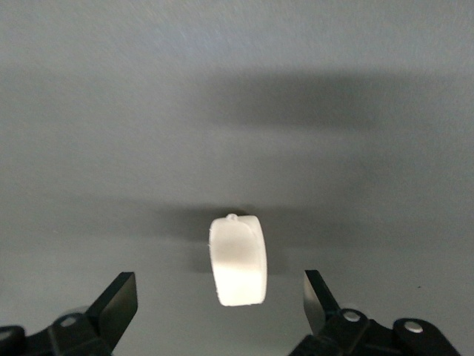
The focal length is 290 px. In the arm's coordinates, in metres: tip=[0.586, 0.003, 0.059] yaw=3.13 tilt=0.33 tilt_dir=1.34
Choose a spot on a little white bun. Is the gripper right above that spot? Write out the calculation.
Little white bun: at (238, 261)
Going straight down, the gripper lands at: (227, 252)
Offset right in the image ≈ 0.006 m
Offset up in the image ≈ -0.007 m
Image right, in the arm's axes = (cos(yaw), sin(yaw)) = (cos(3.13), sin(3.13)) = (-1.000, 0.012)
Image up, in the arm's axes = (-sin(yaw), cos(yaw)) = (-0.012, -1.000)
Move = offset right · image right + offset up · image up = 0.006 · (-1.000, 0.012) + (-0.007) · (-0.012, -1.000) = (-0.006, 0.007) m
Goal = tip + move = (0.586, 0.003) + (-0.006, 0.007) = (0.580, 0.010) m
Distance to move = √((-0.006)² + 0.007²) = 0.009 m
Lined up (within 0.02 m)? 0.009 < 0.02, so yes
